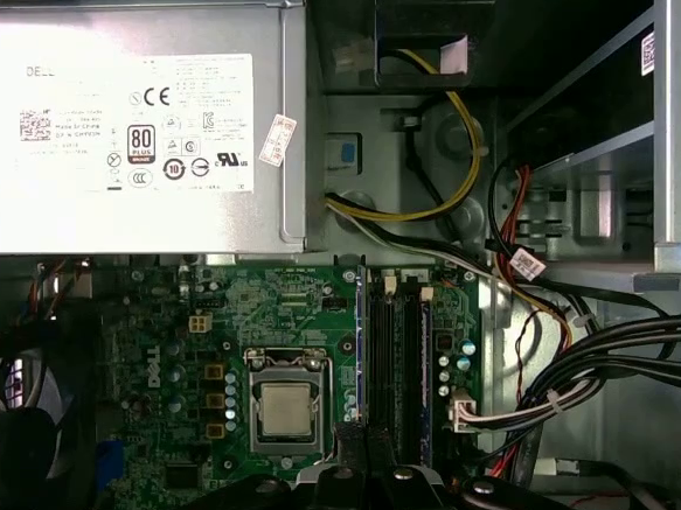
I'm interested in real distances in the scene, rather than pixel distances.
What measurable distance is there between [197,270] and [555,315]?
0.214 m

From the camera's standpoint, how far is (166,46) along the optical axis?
142mm

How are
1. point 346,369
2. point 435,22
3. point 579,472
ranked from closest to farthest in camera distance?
point 435,22 < point 579,472 < point 346,369

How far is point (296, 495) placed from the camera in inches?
4.12

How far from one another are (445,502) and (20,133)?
0.526 ft

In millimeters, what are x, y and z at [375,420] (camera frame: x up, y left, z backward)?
(-100, -21, -277)

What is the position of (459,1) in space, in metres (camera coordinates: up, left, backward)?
(0.076, -0.036, -0.140)

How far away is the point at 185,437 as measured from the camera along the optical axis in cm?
28.6

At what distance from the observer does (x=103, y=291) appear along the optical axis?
27.3 cm

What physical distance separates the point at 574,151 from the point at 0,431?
263 millimetres

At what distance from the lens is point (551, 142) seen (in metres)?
0.223

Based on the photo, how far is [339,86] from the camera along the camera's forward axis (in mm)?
277

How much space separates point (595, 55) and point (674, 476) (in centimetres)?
27.3

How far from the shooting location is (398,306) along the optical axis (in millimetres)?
277

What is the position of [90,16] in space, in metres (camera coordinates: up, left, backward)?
(0.074, 0.078, -0.142)

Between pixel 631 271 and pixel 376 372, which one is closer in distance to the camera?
pixel 631 271

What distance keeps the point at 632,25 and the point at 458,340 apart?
183 millimetres

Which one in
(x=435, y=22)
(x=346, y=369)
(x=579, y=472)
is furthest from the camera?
(x=346, y=369)

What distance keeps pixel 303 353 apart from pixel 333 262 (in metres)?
0.059

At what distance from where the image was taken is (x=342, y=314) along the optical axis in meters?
0.284

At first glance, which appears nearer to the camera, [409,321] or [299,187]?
[299,187]

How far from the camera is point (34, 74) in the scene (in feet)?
0.472

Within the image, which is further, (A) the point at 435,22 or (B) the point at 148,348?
(B) the point at 148,348
